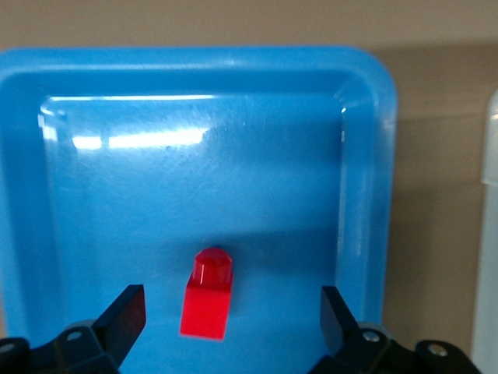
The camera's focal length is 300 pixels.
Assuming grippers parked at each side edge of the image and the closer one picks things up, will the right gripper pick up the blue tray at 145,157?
no
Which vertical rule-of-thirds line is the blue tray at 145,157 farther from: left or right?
right
